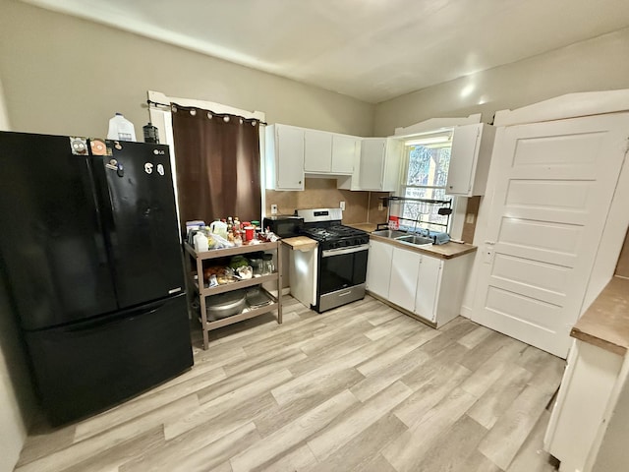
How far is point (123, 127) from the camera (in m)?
1.716
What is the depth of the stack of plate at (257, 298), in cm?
266.8
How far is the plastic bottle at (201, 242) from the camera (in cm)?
202.1
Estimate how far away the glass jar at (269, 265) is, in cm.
258.0
